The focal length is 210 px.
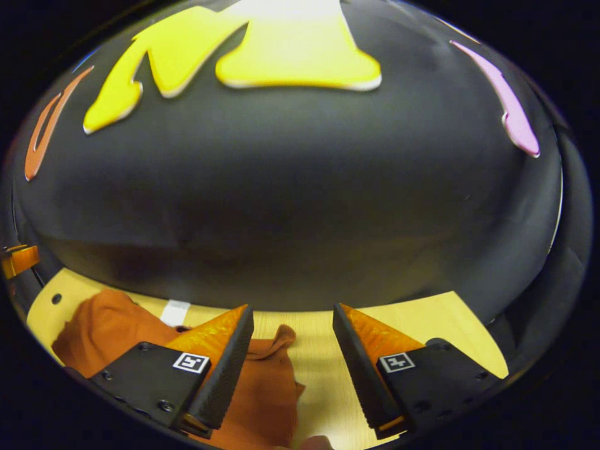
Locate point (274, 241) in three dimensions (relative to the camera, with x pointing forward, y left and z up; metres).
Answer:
(0.208, 0.027, -0.020)

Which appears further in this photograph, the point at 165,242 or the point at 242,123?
the point at 165,242

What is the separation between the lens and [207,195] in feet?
0.57

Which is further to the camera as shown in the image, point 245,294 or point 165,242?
point 245,294

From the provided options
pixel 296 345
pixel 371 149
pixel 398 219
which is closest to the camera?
pixel 371 149

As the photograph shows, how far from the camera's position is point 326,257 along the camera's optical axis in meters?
0.23

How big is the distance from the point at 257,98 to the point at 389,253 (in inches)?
9.35

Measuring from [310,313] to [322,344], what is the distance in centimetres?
7.4

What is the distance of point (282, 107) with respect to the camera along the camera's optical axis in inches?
5.55

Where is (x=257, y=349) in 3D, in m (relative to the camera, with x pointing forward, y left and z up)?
(0.236, 0.062, -0.208)

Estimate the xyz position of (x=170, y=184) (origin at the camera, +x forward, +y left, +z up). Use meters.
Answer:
(0.164, 0.126, 0.046)

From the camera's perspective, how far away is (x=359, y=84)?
131mm

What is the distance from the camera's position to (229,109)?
13.8 centimetres

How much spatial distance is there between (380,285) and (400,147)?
0.22 metres

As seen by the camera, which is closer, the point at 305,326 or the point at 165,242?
the point at 165,242

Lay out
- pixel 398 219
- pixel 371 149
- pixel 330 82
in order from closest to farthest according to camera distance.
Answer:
pixel 330 82
pixel 371 149
pixel 398 219

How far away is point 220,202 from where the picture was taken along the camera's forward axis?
0.18 metres

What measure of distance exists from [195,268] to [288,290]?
0.13m

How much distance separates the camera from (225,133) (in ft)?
0.48

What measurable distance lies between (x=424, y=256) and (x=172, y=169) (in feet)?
1.07

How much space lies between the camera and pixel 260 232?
0.657ft

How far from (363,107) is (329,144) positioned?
5.3 centimetres

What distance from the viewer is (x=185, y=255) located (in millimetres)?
211
